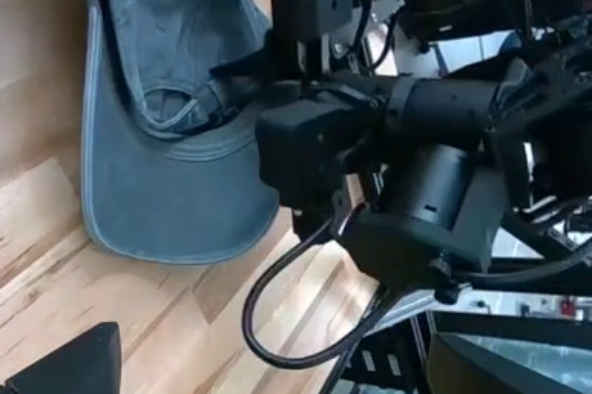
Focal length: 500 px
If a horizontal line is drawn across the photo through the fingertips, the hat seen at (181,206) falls above it.
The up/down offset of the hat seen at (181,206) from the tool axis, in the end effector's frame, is 0.9 in down.
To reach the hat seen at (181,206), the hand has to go left.
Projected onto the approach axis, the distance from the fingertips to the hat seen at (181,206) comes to 10.0 in.
